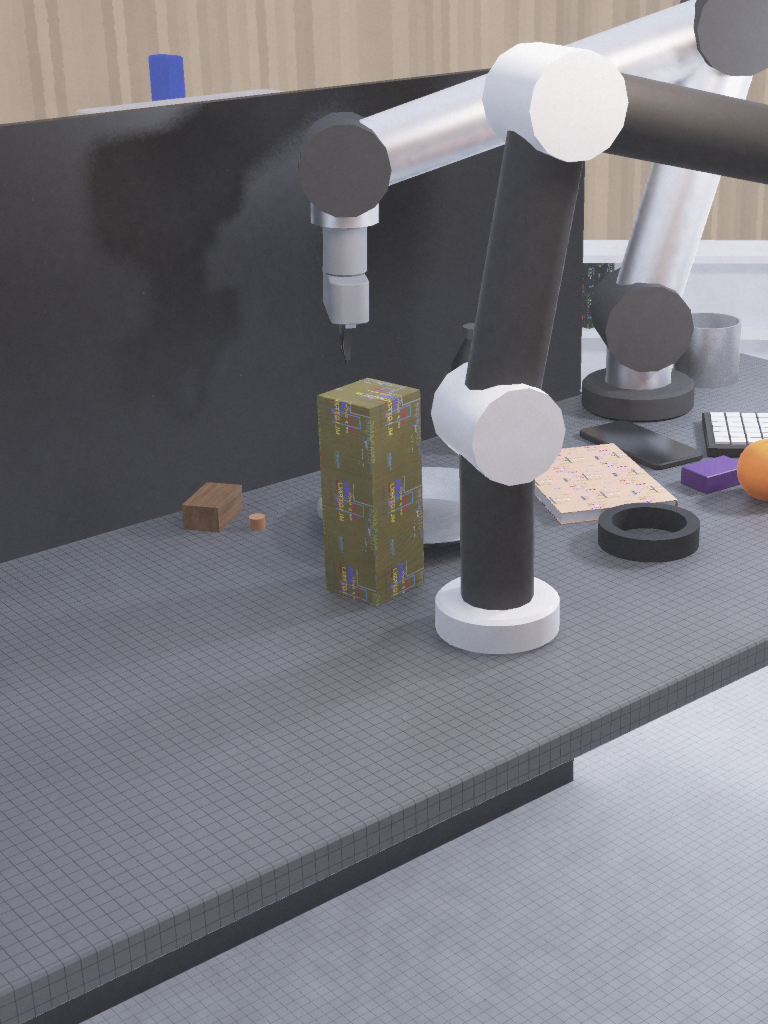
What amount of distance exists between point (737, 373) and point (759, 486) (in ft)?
1.530

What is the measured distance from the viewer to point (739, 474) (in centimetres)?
163.7

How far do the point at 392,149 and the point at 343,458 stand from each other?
0.553 meters

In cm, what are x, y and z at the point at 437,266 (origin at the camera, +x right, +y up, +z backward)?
(7.9, 36.0, -222.1)

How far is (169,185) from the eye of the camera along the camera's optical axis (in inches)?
75.16

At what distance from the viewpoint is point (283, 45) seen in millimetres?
4742

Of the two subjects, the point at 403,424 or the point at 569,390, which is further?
the point at 569,390

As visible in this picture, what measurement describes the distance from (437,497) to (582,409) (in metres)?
0.370

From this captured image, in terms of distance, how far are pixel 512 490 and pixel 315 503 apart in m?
0.431

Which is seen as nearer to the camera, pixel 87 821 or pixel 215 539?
pixel 87 821

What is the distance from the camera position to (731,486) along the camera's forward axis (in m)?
1.687

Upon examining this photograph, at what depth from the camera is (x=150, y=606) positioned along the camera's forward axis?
1.443 m

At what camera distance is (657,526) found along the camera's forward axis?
1581 millimetres

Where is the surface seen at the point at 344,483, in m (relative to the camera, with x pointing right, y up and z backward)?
(-0.037, 0.026, -1.404)

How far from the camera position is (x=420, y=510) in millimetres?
1442

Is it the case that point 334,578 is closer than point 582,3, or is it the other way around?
point 334,578

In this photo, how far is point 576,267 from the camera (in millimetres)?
2401
